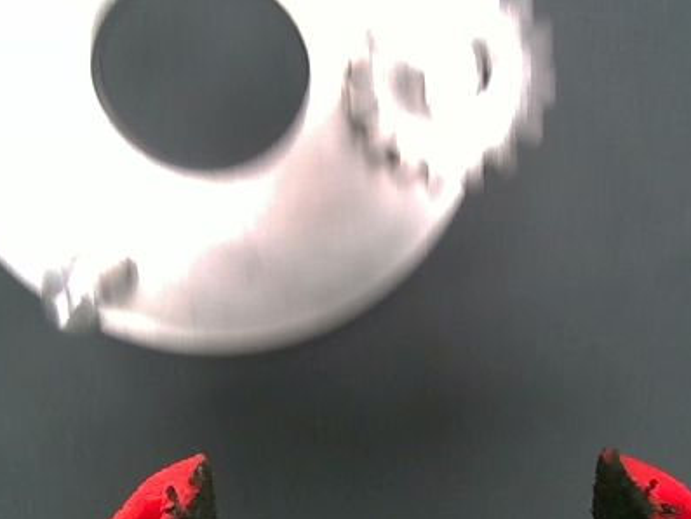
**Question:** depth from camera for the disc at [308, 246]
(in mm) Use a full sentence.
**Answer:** Looking through the camera, the disc at [308, 246] is about 169 mm away.

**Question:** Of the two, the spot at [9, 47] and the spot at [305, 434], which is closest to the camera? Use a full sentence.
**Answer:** In the depth comparison of the spot at [9, 47] and the spot at [305, 434], the closer one is the spot at [9, 47].

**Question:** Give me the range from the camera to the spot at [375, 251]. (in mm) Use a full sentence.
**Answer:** The estimated depth of the spot at [375, 251] from the camera is 170 mm.

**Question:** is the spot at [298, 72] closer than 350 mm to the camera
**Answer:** Yes.

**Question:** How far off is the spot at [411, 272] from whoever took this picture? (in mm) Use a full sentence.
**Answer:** The estimated depth of the spot at [411, 272] from the camera is 179 mm.

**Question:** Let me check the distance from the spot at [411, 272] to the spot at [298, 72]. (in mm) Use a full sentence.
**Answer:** The distance of the spot at [411, 272] from the spot at [298, 72] is about 58 mm.

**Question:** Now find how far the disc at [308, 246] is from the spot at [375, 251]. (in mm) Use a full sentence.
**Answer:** The Euclidean distance from the spot at [375, 251] to the disc at [308, 246] measures 17 mm.

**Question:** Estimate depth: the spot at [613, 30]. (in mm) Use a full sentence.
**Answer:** The depth at the spot at [613, 30] is 165 mm.

